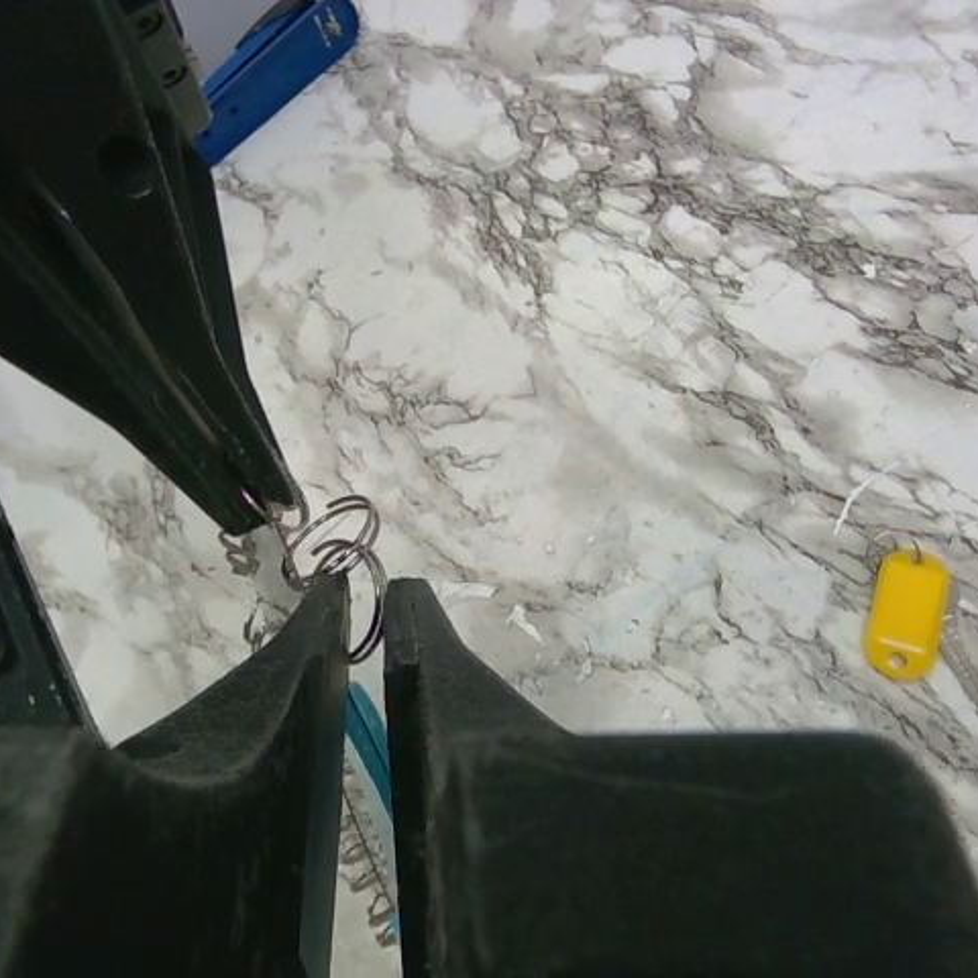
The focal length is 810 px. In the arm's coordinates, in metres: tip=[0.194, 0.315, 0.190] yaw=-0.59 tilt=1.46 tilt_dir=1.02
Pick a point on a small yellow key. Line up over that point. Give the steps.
Small yellow key: pixel (913, 591)
Spot straight below the gripper: (517, 792)
Error right in the picture ≈ 0.148 m
Error up in the picture ≈ 0.054 m
Picture right, in the arm's axes = (cos(yaw), sin(yaw)) = (cos(-0.59), sin(-0.59)) = (0.831, -0.556)
Picture up, in the arm's axes = (-sin(yaw), cos(yaw)) = (0.556, 0.831)
Move = error right × picture right + error up × picture up = 0.148 × (0.831, -0.556) + 0.054 × (0.556, 0.831) = (0.153, -0.037) m
New position = tip + move = (0.194, 0.315) + (0.153, -0.037) = (0.347, 0.278) m
Distance to move = √(0.153² + (-0.037)²) = 0.157 m
Lined up before moving (within 0.02 m)? 0.157 ≥ 0.02, so no
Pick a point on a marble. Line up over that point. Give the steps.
Marble: pixel (614, 280)
Spot straight below the gripper: (517, 792)
Error right in the picture ≈ 0.070 m
Error up in the picture ≈ 0.233 m
Picture right, in the arm's axes = (cos(yaw), sin(yaw)) = (cos(-0.59), sin(-0.59)) = (0.831, -0.556)
Picture up, in the arm's axes = (-sin(yaw), cos(yaw)) = (0.556, 0.831)
Move = error right × picture right + error up × picture up = 0.070 × (0.831, -0.556) + 0.233 × (0.556, 0.831) = (0.188, 0.155) m
New position = tip + move = (0.194, 0.315) + (0.188, 0.155) = (0.382, 0.470) m
Distance to move = √(0.188² + 0.155²) = 0.244 m
Lined up before moving (within 0.02 m)? 0.244 ≥ 0.02, so no
